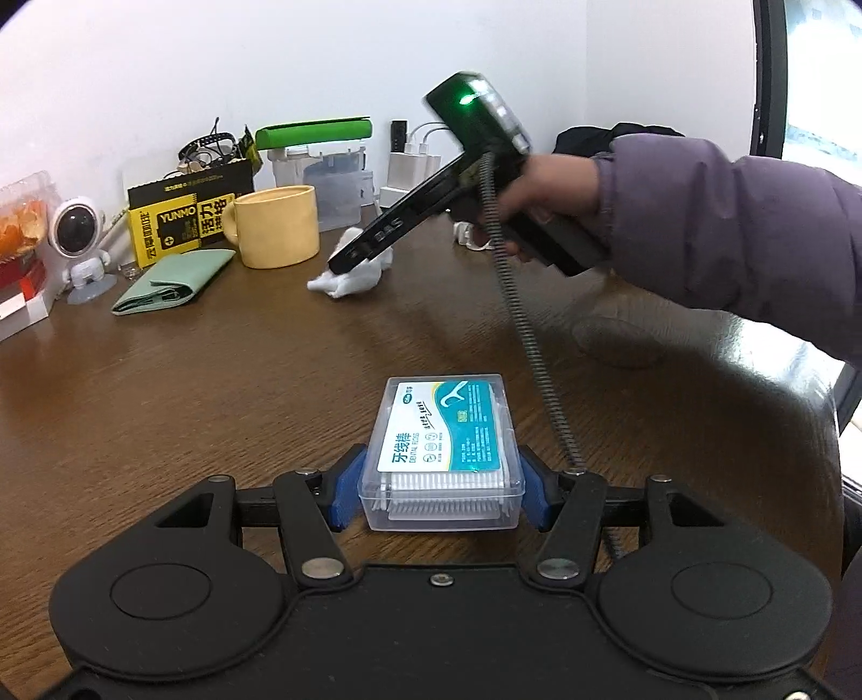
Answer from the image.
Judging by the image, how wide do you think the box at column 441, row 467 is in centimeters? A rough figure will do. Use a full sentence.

The real-world width of the box at column 441, row 467 is close to 5 centimeters.

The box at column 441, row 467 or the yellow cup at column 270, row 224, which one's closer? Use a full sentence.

The nearer to the camera, of the yellow cup at column 270, row 224 and the box at column 441, row 467, is the box.

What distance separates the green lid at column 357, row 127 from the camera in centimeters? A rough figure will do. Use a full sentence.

The camera sees the green lid at column 357, row 127 at a depth of 49 centimeters.

